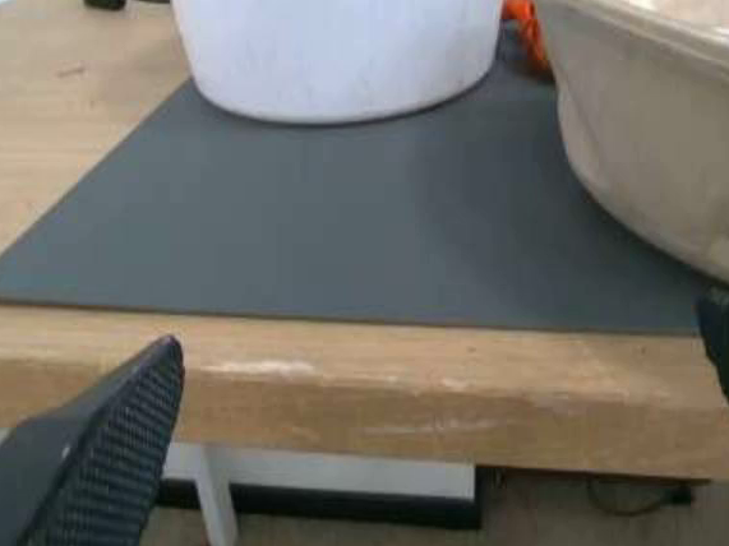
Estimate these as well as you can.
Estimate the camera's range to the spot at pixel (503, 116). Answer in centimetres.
Maybe 32 centimeters.
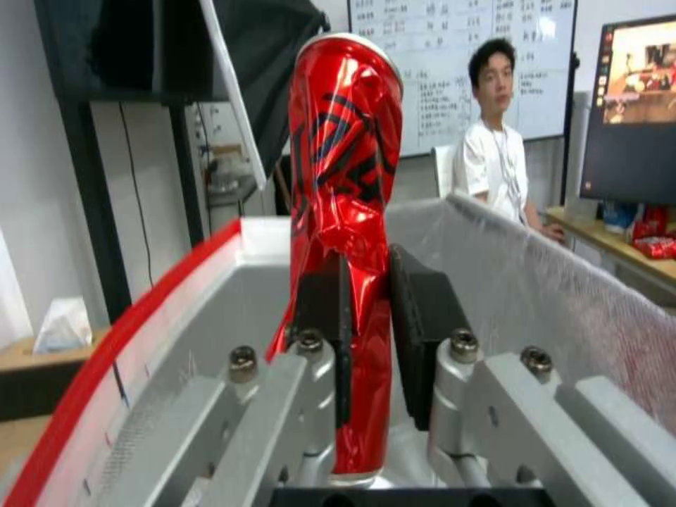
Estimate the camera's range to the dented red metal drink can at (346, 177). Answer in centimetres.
Maybe 14 centimeters.
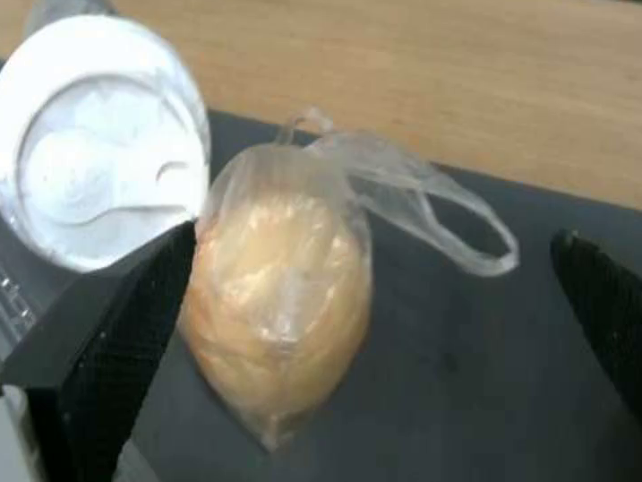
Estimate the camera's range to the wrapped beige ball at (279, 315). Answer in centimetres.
Maybe 15 centimeters.
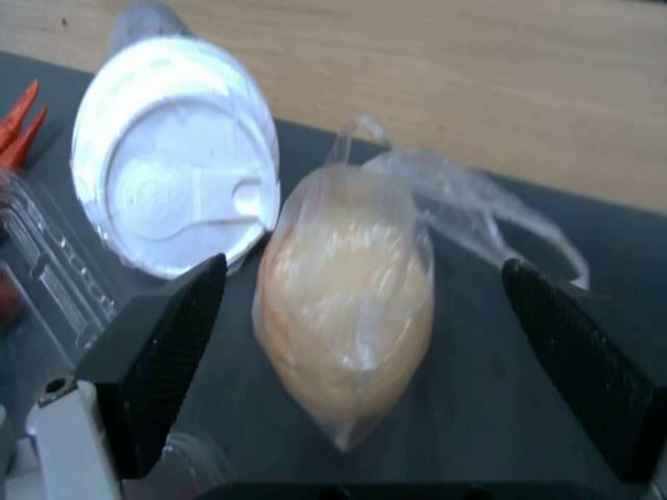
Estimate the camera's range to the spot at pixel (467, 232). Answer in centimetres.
Maybe 15 centimeters.
